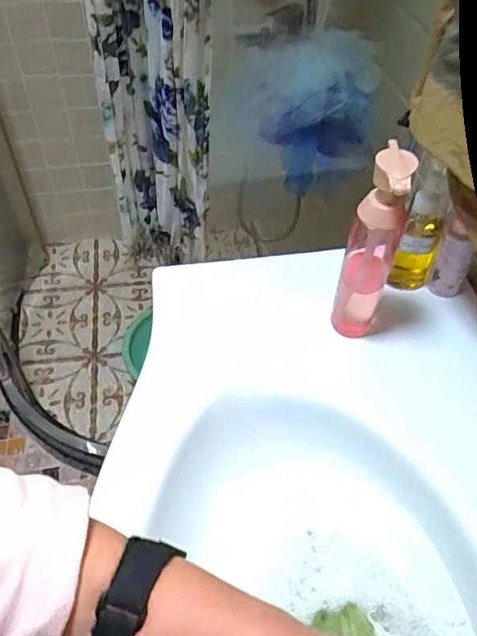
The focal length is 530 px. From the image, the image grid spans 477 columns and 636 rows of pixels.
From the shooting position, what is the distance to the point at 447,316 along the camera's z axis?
705 mm

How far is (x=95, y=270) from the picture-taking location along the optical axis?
2.05 m

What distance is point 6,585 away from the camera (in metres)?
0.28

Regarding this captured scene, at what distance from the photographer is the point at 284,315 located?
0.76 metres

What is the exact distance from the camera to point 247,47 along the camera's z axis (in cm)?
121.0

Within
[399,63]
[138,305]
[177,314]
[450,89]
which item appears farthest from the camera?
[138,305]

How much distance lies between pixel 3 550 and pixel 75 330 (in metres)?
1.60

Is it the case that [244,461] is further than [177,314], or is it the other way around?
[177,314]

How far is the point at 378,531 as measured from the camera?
1.936ft

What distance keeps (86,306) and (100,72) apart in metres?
1.45

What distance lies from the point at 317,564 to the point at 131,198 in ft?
1.57

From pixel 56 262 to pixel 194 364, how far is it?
57.69 inches

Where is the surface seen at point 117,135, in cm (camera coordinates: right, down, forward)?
(-14.1, -21.3, 59.8)

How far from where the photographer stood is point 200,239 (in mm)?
772

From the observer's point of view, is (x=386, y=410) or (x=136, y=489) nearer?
(x=136, y=489)

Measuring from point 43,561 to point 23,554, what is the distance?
0.036 ft

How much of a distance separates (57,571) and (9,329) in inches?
62.73

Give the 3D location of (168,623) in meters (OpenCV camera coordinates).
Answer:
(-0.039, 0.166, 0.298)

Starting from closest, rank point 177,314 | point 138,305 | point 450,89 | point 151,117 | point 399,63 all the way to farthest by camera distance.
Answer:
point 450,89
point 151,117
point 177,314
point 399,63
point 138,305

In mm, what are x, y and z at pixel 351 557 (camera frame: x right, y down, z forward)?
(117, 248, 575)

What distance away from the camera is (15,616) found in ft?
0.93

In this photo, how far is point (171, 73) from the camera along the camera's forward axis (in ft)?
1.85
